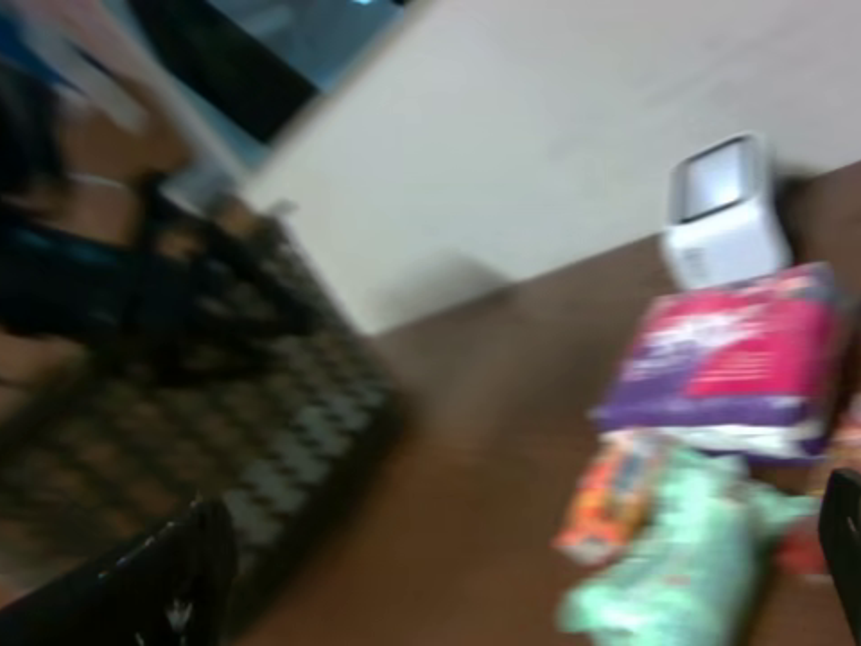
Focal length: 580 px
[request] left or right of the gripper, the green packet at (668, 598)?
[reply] The answer is right.
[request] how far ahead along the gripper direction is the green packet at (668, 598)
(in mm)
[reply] 111mm or so.
